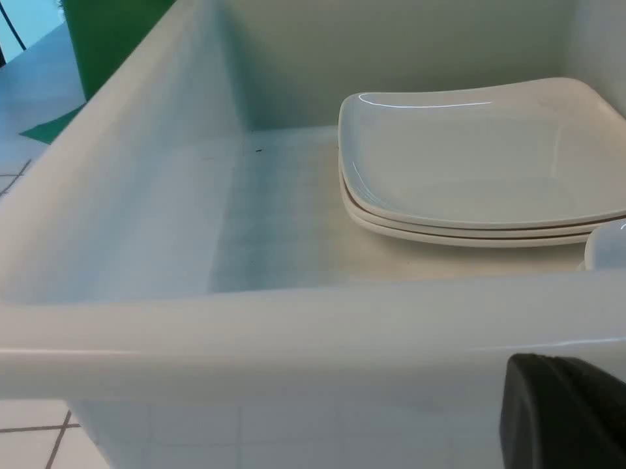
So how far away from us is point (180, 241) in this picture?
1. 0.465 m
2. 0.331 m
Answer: 2
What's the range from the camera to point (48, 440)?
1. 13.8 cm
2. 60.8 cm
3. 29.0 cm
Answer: 3
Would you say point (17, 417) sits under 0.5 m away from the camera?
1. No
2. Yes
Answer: 2
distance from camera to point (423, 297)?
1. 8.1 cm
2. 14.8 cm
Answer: 2
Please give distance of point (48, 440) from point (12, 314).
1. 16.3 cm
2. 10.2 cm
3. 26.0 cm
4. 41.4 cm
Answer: 1
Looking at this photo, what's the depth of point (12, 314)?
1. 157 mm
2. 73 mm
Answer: 1
